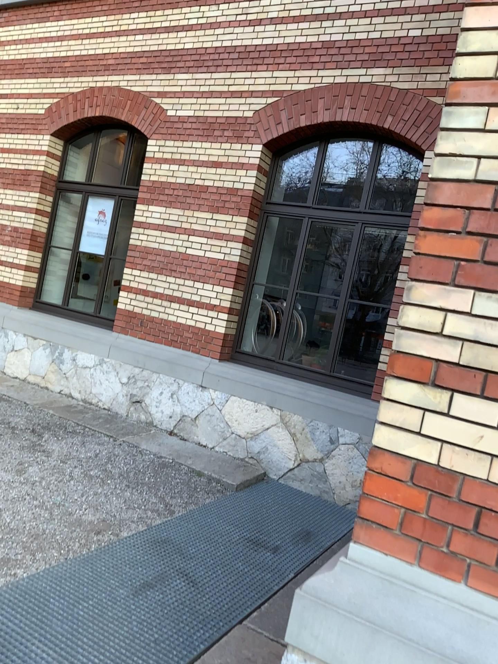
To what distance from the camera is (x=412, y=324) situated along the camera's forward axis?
1.55 m

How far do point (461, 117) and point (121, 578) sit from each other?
2820 millimetres

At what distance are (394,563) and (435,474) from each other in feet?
0.91

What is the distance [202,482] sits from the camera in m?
4.80

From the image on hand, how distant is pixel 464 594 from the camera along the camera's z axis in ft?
4.72

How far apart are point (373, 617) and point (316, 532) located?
2903 mm

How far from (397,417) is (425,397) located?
4.0 inches

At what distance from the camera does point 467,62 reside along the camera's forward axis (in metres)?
1.55

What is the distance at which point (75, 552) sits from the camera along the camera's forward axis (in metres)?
3.25

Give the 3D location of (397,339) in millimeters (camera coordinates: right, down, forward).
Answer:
(423, 43, 1568)

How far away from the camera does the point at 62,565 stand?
121 inches

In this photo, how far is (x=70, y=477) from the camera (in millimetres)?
4328

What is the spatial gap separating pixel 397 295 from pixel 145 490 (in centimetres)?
336

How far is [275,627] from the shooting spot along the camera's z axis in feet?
9.24

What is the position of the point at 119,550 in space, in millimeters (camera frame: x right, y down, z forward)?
(-790, 1381, 3379)

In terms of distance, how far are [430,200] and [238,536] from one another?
3.07 metres

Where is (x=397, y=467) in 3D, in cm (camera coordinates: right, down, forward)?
(42, 40, 154)

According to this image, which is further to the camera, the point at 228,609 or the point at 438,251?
the point at 228,609

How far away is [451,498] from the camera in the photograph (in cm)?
147
